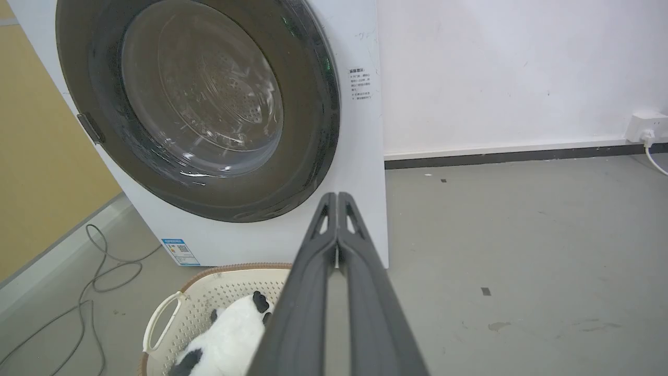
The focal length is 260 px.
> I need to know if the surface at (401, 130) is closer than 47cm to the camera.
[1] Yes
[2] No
2
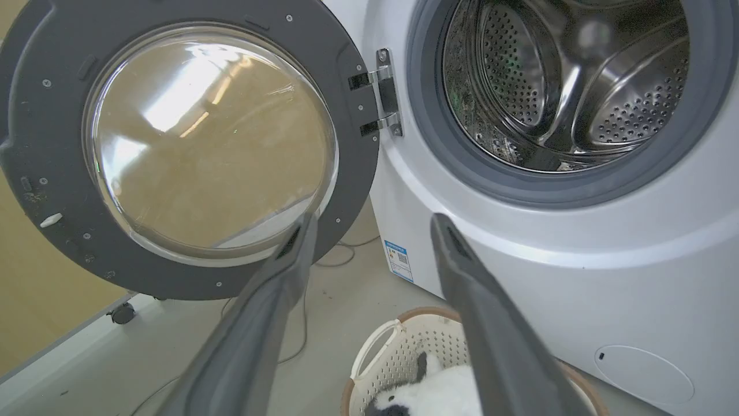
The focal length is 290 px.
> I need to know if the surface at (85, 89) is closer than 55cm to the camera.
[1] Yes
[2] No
1
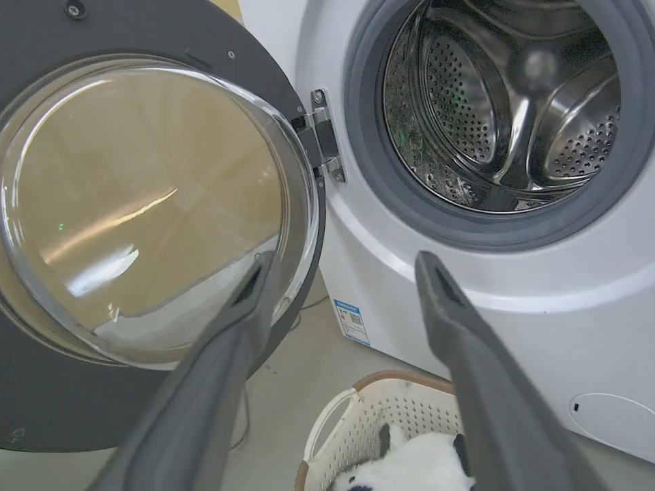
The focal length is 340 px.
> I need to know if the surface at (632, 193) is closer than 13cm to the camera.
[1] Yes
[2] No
2
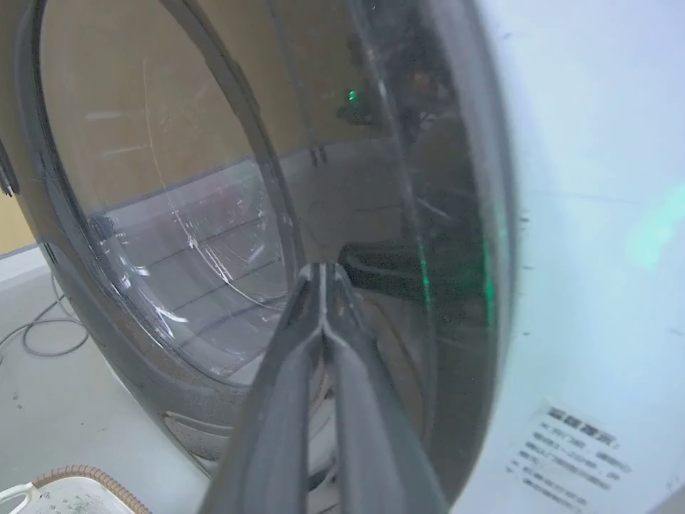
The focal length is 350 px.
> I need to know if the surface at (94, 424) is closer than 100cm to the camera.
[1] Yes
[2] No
1
